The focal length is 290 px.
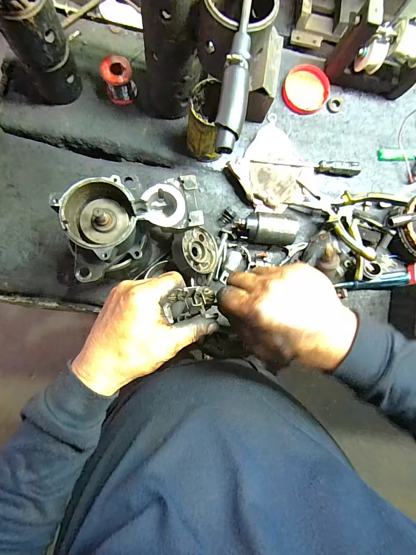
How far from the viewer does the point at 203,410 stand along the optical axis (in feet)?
0.875

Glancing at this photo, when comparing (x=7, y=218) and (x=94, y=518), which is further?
(x=7, y=218)

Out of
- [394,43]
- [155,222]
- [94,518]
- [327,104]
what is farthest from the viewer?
[327,104]

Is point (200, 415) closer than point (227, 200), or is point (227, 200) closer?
point (200, 415)

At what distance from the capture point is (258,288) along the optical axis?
268mm

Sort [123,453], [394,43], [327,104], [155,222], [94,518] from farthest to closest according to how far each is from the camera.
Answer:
[327,104], [394,43], [155,222], [123,453], [94,518]

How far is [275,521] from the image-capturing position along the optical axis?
0.633ft

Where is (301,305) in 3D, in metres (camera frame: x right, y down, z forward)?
(0.091, 0.027, 0.277)

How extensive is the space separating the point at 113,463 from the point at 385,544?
20.9 cm

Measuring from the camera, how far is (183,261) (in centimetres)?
45.2

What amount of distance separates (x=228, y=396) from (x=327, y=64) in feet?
2.011

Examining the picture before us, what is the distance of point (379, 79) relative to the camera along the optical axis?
0.533 m

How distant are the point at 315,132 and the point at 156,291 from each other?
48.6cm

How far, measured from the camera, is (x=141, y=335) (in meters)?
0.259

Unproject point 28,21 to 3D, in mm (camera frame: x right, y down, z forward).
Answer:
(-222, -317, 352)

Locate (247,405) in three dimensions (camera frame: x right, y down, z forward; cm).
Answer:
(3.9, 12.4, 27.7)

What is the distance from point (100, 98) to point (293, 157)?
371 millimetres

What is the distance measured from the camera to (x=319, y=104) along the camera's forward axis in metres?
0.554

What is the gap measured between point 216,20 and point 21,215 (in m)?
0.410

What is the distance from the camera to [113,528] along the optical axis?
211mm

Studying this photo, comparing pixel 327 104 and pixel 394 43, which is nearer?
pixel 394 43

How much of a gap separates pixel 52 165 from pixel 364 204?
0.579m

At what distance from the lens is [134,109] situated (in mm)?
521
